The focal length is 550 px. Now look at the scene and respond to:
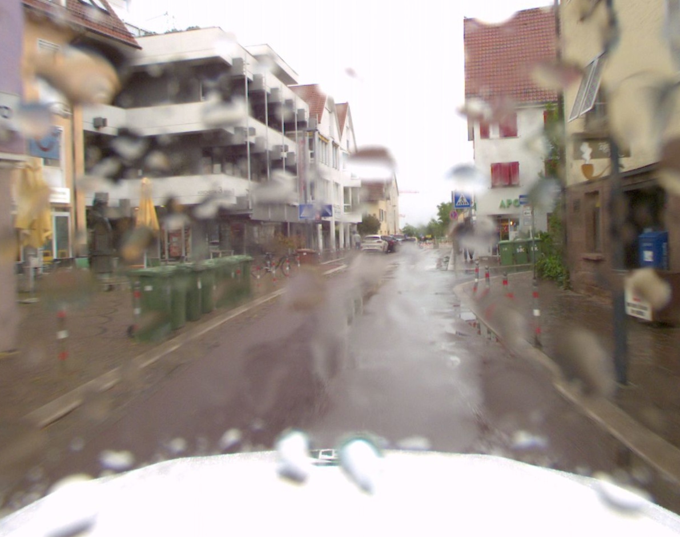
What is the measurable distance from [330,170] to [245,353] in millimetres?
44709

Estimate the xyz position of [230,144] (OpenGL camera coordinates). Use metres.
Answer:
(-5.68, 6.31, -27.83)

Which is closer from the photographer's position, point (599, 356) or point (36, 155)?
point (599, 356)

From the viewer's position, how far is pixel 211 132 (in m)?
27.8

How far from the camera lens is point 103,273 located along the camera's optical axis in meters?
16.6

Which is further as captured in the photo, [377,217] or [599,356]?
[377,217]

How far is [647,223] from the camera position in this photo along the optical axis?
11.3 metres

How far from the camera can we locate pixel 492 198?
29.8 meters

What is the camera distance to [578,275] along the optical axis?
531 inches

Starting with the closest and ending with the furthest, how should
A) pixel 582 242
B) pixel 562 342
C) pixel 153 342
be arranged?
pixel 562 342 < pixel 153 342 < pixel 582 242

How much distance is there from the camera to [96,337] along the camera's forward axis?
28.4 ft

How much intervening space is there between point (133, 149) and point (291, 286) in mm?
16116

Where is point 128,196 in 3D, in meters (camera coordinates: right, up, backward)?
(-10.73, 3.62, -27.37)

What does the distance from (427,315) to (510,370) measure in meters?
4.44

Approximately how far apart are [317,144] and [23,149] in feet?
133

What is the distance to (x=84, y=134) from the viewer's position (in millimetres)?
26972

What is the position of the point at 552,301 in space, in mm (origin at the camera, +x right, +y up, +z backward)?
(4607, -675, -12288)

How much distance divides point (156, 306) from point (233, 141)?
67.3 feet

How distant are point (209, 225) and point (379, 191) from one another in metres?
46.0

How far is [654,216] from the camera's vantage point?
1084 centimetres

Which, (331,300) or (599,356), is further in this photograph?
(331,300)

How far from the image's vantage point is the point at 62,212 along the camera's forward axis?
2355 cm

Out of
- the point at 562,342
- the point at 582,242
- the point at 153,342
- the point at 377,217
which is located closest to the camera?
the point at 562,342
